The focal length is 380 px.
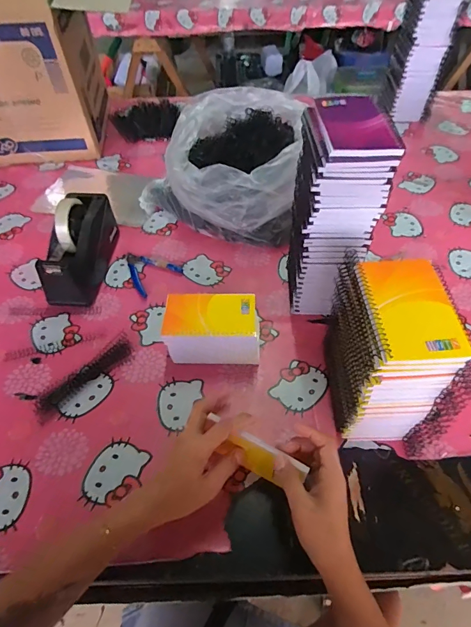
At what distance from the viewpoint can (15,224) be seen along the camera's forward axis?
0.843 metres

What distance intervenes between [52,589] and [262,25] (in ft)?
7.410

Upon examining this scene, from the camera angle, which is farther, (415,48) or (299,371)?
(415,48)

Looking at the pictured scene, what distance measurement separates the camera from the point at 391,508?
0.450m

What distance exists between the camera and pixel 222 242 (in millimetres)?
778

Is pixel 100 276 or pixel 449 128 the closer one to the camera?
pixel 100 276

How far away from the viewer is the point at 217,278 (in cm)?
71.6

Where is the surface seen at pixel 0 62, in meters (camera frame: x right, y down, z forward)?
(-0.480, -0.510, 0.838)

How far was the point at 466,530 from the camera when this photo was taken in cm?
42.7

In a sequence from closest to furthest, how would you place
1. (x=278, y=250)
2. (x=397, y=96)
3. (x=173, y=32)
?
1. (x=278, y=250)
2. (x=397, y=96)
3. (x=173, y=32)

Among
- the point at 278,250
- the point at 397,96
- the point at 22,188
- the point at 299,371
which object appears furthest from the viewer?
the point at 397,96

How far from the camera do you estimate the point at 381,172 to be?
0.445m

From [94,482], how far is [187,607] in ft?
0.820

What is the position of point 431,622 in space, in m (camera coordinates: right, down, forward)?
(0.561, 0.886, 1.026)

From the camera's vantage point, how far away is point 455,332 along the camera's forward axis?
14.26 inches

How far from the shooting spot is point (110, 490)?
477 mm

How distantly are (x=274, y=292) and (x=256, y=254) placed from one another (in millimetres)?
101

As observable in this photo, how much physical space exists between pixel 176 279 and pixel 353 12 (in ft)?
6.388

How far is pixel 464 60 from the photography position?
2175mm

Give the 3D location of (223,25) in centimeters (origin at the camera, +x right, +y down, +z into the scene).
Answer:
(-5.4, -137.2, 195.4)

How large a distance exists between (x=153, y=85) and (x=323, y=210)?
2392 mm

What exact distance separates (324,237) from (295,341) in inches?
6.88

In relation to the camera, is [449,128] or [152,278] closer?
[152,278]
